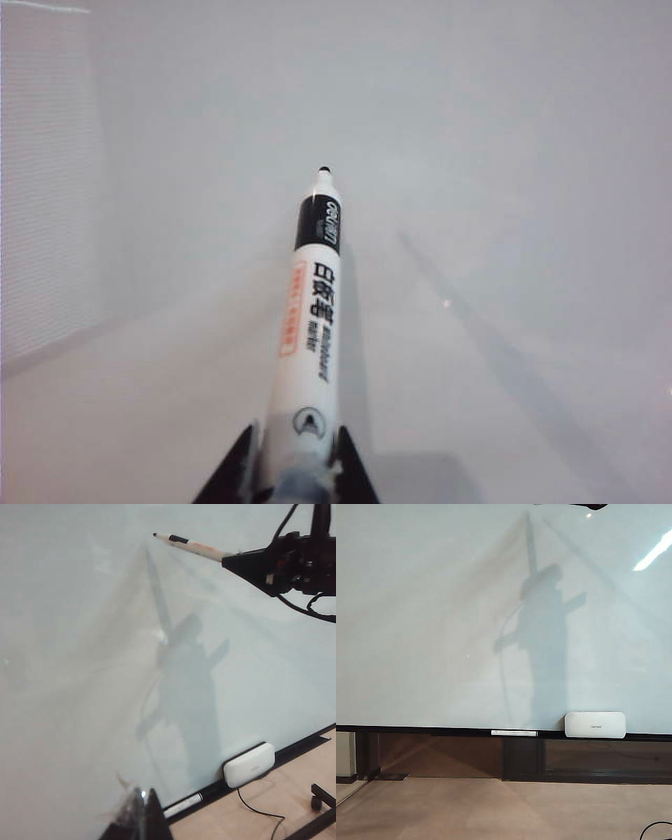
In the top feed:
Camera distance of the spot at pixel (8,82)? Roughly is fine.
Estimated at 284 mm.
